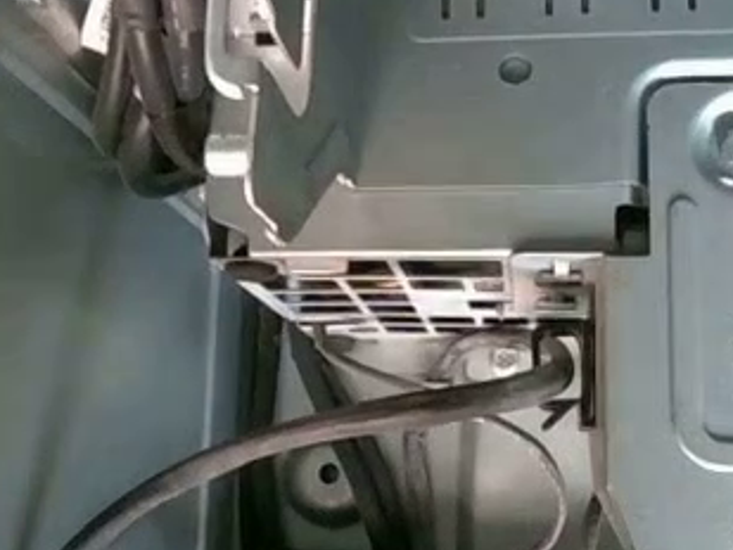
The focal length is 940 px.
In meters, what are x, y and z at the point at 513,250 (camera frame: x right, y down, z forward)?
(0.023, -0.004, 0.147)

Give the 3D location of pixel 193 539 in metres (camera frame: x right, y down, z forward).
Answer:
(-0.040, 0.061, 0.214)

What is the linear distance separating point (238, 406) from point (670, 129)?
132 mm

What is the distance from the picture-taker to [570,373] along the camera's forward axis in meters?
0.155

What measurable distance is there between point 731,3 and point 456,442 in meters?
0.132

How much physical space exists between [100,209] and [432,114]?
0.062m

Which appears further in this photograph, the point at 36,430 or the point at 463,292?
the point at 463,292

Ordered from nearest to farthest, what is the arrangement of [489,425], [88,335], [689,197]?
[689,197]
[88,335]
[489,425]

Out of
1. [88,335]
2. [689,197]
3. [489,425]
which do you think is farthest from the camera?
[489,425]

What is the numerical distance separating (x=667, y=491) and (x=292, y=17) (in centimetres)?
8.7

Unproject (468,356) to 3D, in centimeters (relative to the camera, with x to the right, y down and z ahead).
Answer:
(2.7, 2.2, 24.3)

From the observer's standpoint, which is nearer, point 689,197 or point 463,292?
point 689,197

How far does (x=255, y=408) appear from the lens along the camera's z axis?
246mm

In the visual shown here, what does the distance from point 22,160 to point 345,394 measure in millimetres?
129

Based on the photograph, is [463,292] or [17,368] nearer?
[17,368]

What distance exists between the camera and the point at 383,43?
0.156 meters

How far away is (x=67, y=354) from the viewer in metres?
0.160

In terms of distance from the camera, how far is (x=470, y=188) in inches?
5.88

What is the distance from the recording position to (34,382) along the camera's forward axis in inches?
5.87

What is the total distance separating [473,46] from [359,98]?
0.021 meters

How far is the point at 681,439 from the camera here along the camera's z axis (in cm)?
14.0

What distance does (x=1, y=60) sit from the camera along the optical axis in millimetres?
139

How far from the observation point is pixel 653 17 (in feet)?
0.498
